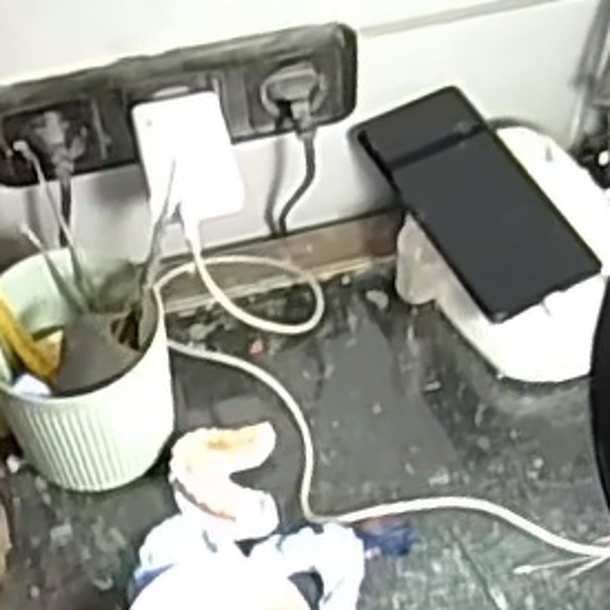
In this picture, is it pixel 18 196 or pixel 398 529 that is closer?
pixel 398 529

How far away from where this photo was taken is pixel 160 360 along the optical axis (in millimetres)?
688

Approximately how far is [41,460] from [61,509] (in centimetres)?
3.0

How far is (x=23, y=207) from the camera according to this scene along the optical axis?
0.756m

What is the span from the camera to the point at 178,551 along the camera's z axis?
2.159 feet

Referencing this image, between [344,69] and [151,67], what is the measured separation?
0.377 ft

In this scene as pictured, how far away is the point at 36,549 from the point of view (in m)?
0.685

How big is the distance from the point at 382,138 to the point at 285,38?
0.333 feet

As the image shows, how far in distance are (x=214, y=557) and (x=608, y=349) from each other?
408 millimetres

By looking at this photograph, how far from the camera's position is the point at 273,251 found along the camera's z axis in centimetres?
81.1

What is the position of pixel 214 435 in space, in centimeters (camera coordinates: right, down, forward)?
(-5.1, 7.3, 69.2)

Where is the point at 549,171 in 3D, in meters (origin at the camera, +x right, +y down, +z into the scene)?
(0.147, -0.080, 0.739)

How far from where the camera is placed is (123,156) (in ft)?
2.402

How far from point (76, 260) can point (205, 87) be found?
0.423 feet

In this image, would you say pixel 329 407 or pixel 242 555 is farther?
pixel 329 407

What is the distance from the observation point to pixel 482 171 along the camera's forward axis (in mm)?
736

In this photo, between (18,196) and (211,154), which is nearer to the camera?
(211,154)

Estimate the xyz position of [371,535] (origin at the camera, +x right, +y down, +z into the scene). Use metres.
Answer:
(0.037, 0.126, 0.679)

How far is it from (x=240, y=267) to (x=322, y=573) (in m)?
0.222

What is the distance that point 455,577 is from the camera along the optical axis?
67.1 cm

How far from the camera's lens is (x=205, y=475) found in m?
0.680
